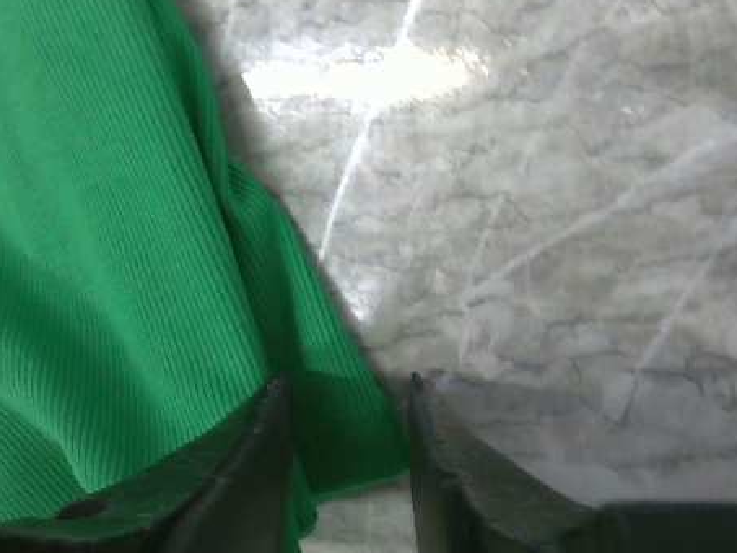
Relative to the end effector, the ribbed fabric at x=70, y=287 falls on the left.
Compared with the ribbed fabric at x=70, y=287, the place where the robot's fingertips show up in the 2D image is lower.
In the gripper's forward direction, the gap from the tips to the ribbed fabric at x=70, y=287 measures 27 mm.
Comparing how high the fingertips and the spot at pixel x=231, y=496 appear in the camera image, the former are higher.
